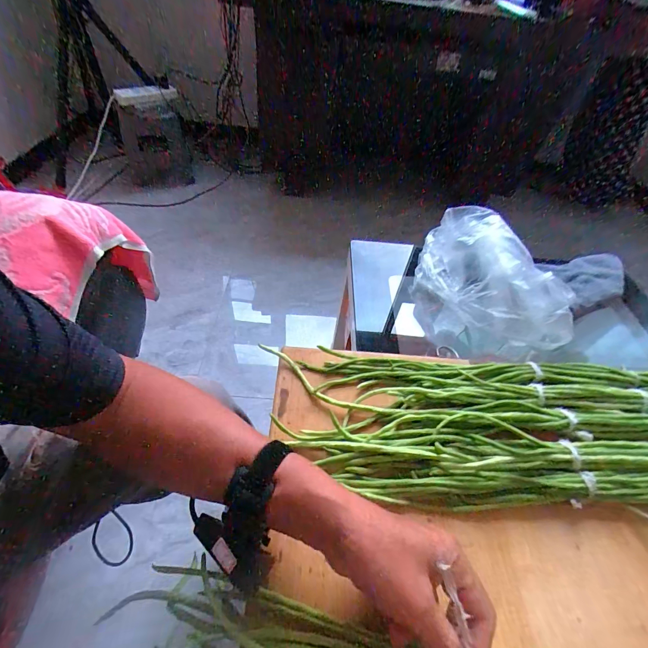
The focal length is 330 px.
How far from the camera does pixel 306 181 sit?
3.759 feet

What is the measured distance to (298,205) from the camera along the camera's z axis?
4.132 feet

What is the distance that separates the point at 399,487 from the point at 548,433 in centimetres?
19.7

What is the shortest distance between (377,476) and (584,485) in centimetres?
22.2

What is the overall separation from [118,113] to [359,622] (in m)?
1.630

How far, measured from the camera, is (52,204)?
54.3 cm

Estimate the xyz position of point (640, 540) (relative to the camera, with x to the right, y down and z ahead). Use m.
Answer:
(0.328, 0.225, 0.340)

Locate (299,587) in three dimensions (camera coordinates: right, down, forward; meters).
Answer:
(-0.023, 0.240, 0.298)

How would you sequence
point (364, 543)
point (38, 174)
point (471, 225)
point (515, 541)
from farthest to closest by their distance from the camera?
point (38, 174), point (471, 225), point (515, 541), point (364, 543)

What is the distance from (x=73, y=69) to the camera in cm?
121.6

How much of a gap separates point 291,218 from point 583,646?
127.0 cm

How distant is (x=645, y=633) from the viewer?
0.294 m

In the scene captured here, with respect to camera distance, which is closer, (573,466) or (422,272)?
(573,466)

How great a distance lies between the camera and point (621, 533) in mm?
344

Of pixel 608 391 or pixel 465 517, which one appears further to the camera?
pixel 608 391

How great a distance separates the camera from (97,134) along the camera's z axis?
1245 mm

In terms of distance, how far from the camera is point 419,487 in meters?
0.345

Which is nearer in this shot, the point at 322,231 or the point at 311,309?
the point at 311,309

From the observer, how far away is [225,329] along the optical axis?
1035 millimetres

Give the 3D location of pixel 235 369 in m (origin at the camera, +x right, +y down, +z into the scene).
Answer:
(-0.266, 0.137, 0.986)

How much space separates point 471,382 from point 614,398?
0.632 feet

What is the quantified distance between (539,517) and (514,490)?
3.9 cm

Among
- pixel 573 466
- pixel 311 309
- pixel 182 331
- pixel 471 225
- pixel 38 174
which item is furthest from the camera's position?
pixel 38 174
